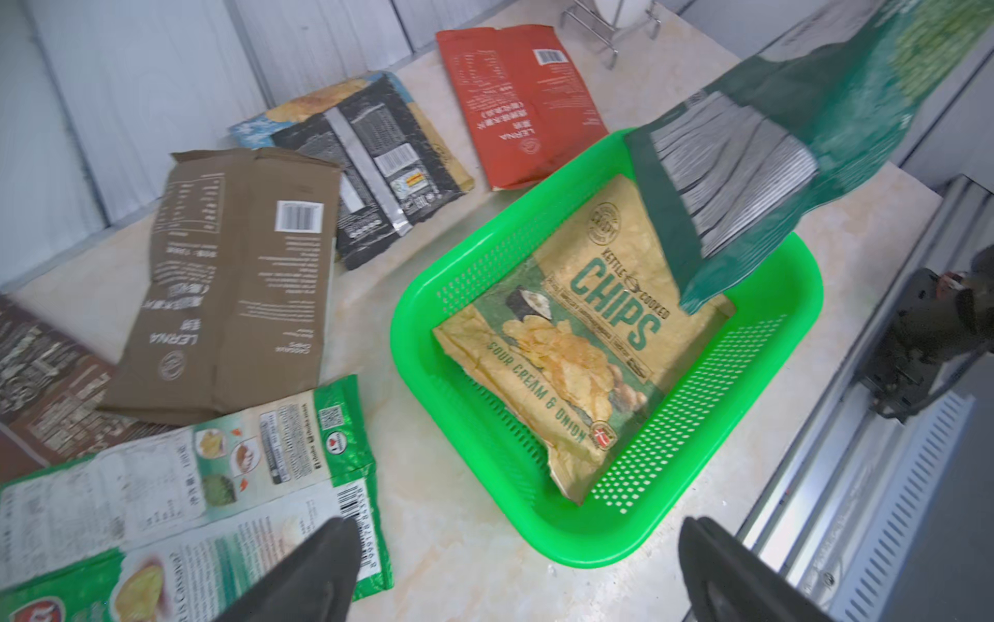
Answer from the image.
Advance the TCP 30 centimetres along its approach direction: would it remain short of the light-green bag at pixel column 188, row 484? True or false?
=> false
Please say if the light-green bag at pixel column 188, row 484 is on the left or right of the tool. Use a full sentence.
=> Relative to the gripper, the light-green bag at pixel column 188, row 484 is on the left.
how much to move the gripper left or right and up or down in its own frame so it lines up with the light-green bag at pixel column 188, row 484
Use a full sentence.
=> Move the gripper 27.0 centimetres to the left and 15.6 centimetres down.
